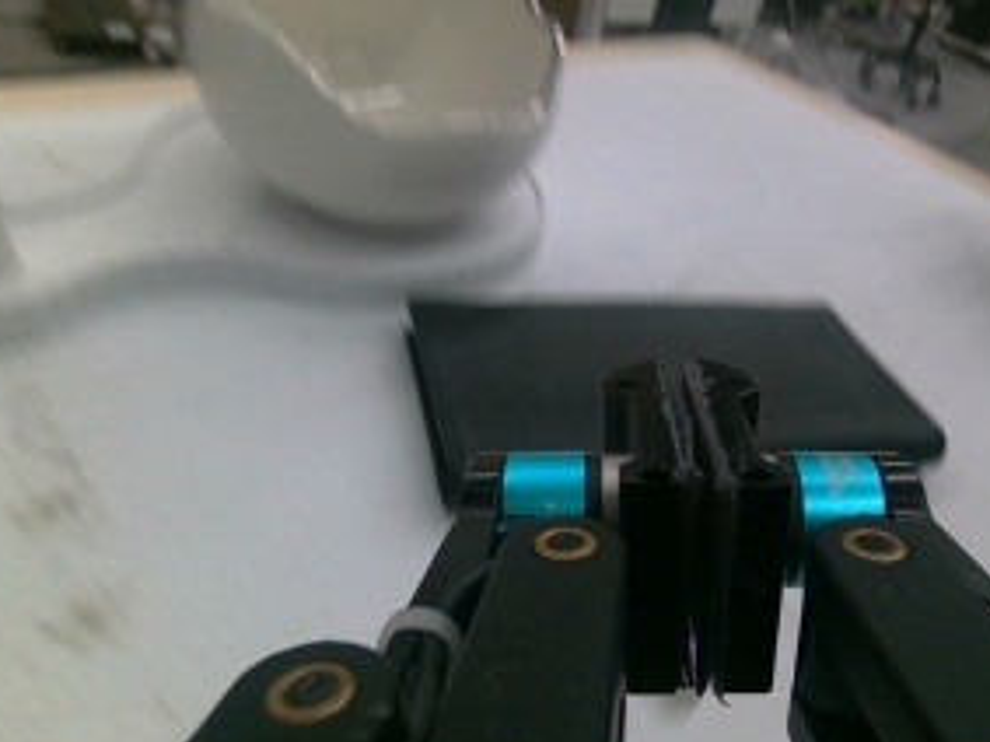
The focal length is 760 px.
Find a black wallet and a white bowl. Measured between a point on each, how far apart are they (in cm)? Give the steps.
Black wallet: pixel (515, 362), depth ≈ 26.1 cm
White bowl: pixel (376, 117), depth ≈ 25.1 cm
Offset in the image plane ≈ 9.2 cm
Depth offset = 26.1 − 25.1 = 1.0 cm
Total distance = √(offset in the image plane² + depth offset²) = √(9.2² + 1.0²) = 9.3 cm
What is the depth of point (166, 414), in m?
0.228
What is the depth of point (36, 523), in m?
0.191
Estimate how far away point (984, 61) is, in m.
4.059
